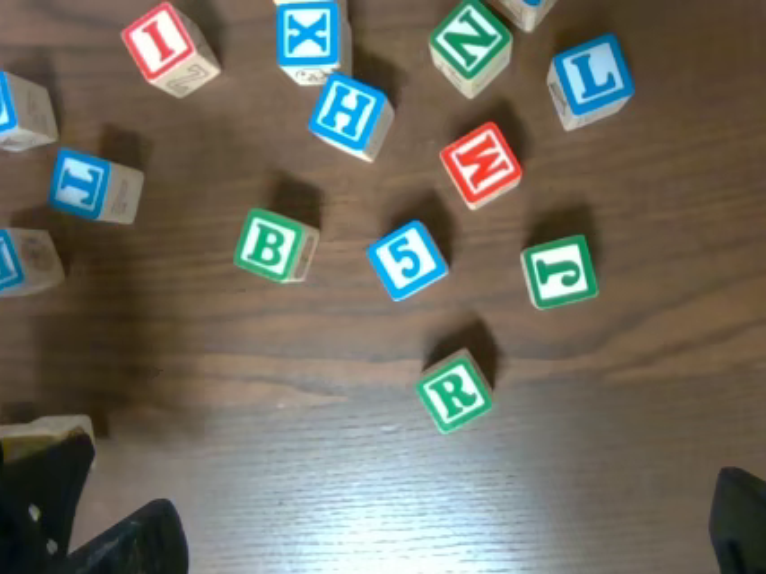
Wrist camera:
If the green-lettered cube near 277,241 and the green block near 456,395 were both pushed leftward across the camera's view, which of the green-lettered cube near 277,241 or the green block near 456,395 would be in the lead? the green-lettered cube
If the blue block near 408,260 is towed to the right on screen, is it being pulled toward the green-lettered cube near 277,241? no
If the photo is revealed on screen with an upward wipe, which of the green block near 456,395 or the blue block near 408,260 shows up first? the green block
